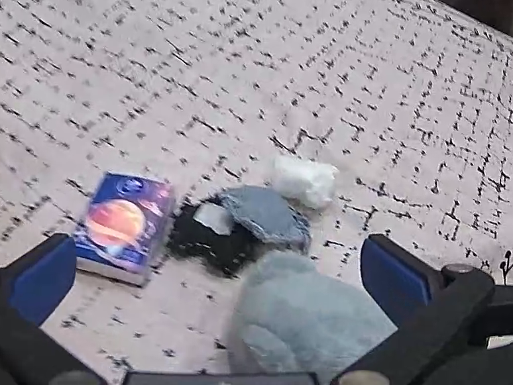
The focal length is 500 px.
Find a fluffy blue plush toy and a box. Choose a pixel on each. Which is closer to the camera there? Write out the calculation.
Fluffy blue plush toy: at (296, 319), depth ≈ 21.1 cm
Box: at (119, 235), depth ≈ 29.9 cm
Depths: 21.1 < 29.9
Closer to the camera: fluffy blue plush toy
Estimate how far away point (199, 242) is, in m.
0.308
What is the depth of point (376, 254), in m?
0.131
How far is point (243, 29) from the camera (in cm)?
52.9
